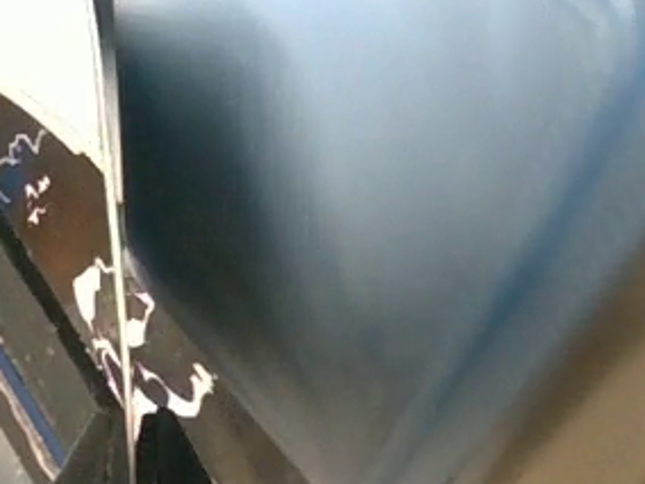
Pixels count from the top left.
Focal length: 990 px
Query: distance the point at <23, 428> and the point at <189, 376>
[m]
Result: 0.155 m
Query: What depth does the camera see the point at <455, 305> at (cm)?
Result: 10.0 cm
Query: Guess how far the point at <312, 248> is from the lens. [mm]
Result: 115 mm
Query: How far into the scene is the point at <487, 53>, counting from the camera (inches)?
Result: 3.3 in
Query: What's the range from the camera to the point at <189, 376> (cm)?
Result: 18.5 cm
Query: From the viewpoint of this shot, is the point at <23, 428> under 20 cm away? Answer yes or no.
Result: no
